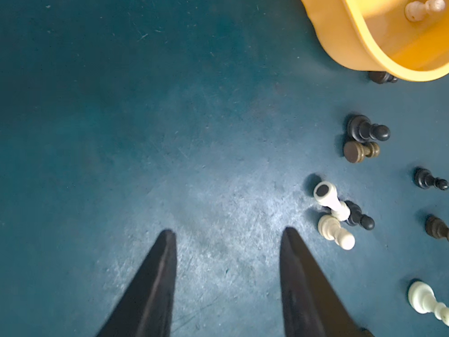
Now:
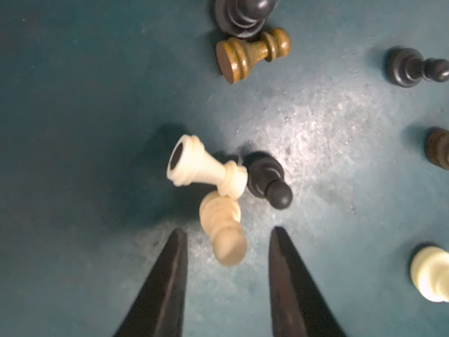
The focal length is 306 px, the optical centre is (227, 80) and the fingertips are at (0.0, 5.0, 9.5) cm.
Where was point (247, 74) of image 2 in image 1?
[361, 160]
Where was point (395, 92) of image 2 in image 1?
[416, 190]
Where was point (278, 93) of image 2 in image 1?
[365, 174]
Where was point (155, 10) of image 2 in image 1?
[322, 117]
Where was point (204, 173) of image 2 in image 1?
[332, 202]
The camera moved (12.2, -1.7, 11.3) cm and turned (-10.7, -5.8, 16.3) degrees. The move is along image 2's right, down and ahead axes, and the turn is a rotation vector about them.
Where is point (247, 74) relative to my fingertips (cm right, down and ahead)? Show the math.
In image 1: (361, 160)
Lens distortion: small
With the camera's turn undone = (361, 160) rotated by (10.7, 5.8, -16.3) degrees = (406, 58)
Parallax in x = 406 - 247 = 159 px
Pixels from centre = 406 - 227 = 179 px
Depth = (focal length * move right - pixels from centre * move ahead) / parallax = (306 * 12.2 - 179 * 11.3) / 159 = (3733.2 - 2022.7) / 159 = 1710.5 / 159 = 10.8 cm
Right of the camera = (x - centre x) * depth / focal length = (247 - 227) * 10.8 / 306 = 0.7 cm
Down from the camera = (y - centre y) * depth / focal length = (74 - 80) * 10.8 / 306 = -0.2 cm
Offset = (right, down, depth) - fingertips = (0.7, -0.2, 10.8) - (0.0, 5.0, 9.5) = (0.7, -5.2, 1.3) cm
Would closing now pinch that exact spot? no
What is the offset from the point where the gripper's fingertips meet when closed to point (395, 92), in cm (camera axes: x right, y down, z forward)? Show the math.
In image 1: (416, 190)
Lens distortion: small
With the camera's turn undone = (416, 190) rotated by (10.7, 5.8, -16.3) degrees = (471, 72)
Parallax in x = 471 - 395 = 76 px
Pixels from centre = 471 - 227 = 244 px
Depth = (focal length * move right - pixels from centre * move ahead) / parallax = (306 * 12.2 - 244 * 11.3) / 76 = (3733.2 - 2757.2) / 76 = 976 / 76 = 12.8 cm
Right of the camera = (x - centre x) * depth / focal length = (395 - 227) * 12.8 / 306 = 7.0 cm
Down from the camera = (y - centre y) * depth / focal length = (92 - 80) * 12.8 / 306 = 0.5 cm
Offset = (right, down, depth) - fingertips = (7.0, 0.5, 12.8) - (0.0, 5.0, 9.5) = (7.0, -4.5, 3.3) cm
Would closing now pinch that exact spot? no
